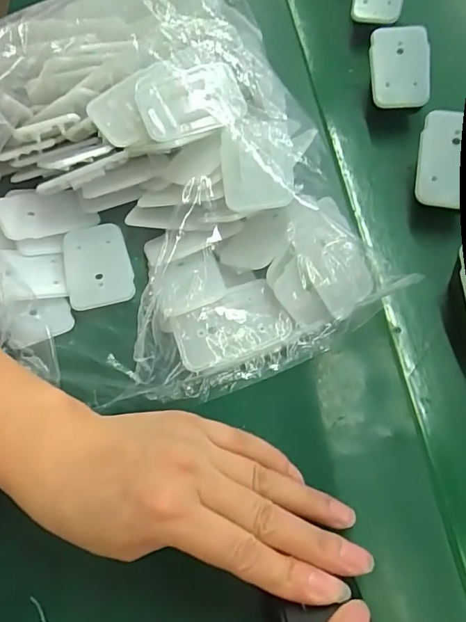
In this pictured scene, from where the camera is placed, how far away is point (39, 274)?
31.9cm

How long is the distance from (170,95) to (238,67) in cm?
5.1

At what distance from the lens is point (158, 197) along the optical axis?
0.32 m

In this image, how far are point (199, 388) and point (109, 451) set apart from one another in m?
0.07

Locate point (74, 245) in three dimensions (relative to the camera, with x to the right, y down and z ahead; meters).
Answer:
(-0.115, -0.048, 0.335)

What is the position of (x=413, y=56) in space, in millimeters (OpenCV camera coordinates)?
(134, -190, 344)

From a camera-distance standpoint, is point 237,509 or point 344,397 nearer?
point 237,509

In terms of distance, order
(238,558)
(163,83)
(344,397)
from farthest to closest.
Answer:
(163,83) → (344,397) → (238,558)

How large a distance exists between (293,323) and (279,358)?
2.2cm

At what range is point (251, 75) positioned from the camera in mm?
309

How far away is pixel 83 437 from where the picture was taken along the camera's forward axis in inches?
8.96

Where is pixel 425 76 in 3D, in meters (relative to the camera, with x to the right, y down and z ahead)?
(0.143, -0.175, 0.344)

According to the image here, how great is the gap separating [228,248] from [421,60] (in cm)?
20.7

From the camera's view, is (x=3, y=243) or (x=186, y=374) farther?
(x=3, y=243)

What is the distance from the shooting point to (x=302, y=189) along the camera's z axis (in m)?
0.27

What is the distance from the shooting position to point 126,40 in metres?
0.33

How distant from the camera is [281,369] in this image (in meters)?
0.27

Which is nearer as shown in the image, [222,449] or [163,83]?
[222,449]

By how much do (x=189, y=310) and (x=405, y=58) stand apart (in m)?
0.25

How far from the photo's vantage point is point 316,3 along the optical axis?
0.49 m

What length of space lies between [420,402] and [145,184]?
0.23 meters

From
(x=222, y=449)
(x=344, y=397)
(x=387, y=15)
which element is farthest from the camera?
(x=387, y=15)

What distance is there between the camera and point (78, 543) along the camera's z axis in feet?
0.69
